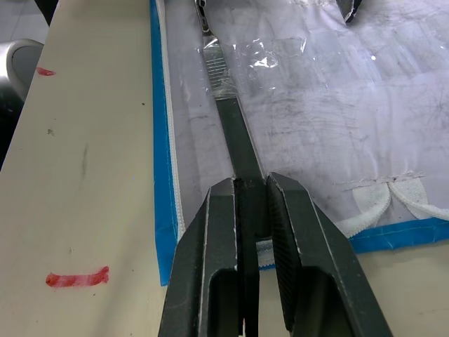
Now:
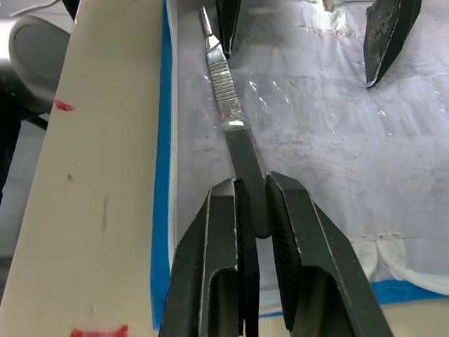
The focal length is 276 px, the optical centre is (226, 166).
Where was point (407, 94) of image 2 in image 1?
[400, 39]
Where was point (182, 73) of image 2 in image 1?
[172, 52]
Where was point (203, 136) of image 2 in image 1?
[196, 104]
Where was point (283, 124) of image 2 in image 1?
[274, 83]
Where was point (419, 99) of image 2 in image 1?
[414, 41]
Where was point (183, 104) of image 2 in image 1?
[175, 78]
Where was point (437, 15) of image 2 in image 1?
out of view
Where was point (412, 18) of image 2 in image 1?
out of view
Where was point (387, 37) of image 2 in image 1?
out of view
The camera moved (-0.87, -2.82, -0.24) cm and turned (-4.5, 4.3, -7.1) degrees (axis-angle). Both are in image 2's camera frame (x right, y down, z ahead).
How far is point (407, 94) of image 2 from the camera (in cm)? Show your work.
Match in image 1: (400, 39)
Lens distortion: small
Without the rotation = (400, 39) rotated by (4.5, -4.3, 7.1) degrees = (393, 40)
Parallax in y = 40 − 94 = -54 px
Pixels from centre = 40 − 166 = -126 px
Depth = (focal length × move down − pixels from centre × move ahead) ÷ parallax = (276 × (-2.82) − (-126) × (-0.24)) ÷ (-54) = (-778.32 − 30.24) ÷ (-54) = -808.56 ÷ (-54) = 15.0 cm
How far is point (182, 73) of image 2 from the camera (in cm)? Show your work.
Match in image 1: (172, 52)
Lens distortion: small
Without the rotation = (172, 52) rotated by (4.5, -4.3, 7.1) degrees = (164, 16)
Parallax in y = 16 − 73 = -57 px
Pixels from centre = 16 − 166 = -150 px
Depth = (focal length × move down − pixels from centre × move ahead) ÷ parallax = (276 × (-2.82) − (-150) × (-0.24)) ÷ (-57) = (-778.32 − 36) ÷ (-57) = -814.32 ÷ (-57) = 14.3 cm
